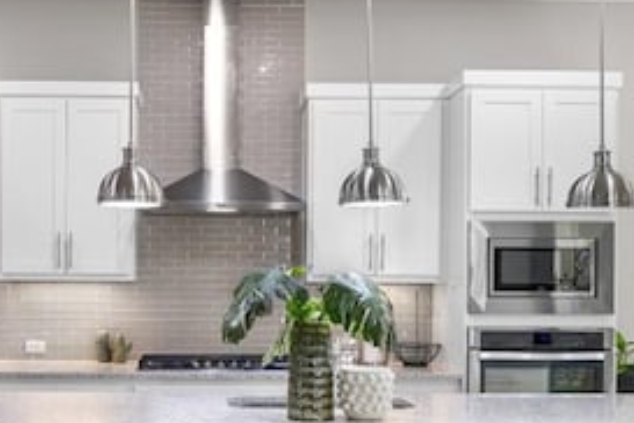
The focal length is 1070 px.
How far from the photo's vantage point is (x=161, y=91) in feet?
19.8

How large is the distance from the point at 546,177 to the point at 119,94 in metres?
2.25

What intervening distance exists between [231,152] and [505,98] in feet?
4.86

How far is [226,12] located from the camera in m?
5.94

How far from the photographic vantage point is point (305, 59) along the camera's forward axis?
6.11 metres

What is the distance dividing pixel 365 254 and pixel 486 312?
0.72 meters

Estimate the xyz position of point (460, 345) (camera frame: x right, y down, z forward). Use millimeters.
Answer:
(721, 678, 5458)

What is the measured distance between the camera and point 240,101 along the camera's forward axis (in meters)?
6.04

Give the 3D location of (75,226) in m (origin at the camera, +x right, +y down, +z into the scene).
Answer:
(-1.29, 0.08, 5.63)

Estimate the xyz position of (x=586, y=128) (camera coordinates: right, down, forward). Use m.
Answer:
(1.35, -0.41, 5.61)

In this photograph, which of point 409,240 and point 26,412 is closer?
point 26,412

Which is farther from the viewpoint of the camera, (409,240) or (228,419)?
(409,240)

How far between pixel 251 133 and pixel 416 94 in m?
0.95

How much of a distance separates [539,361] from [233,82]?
2.21 metres

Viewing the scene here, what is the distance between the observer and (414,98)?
5802 mm

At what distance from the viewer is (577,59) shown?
6.29m

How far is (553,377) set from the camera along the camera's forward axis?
17.7ft

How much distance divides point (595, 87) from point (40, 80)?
297 centimetres

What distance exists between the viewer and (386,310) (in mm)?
3395

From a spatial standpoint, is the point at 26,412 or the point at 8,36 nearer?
the point at 26,412

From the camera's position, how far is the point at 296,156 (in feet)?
20.0
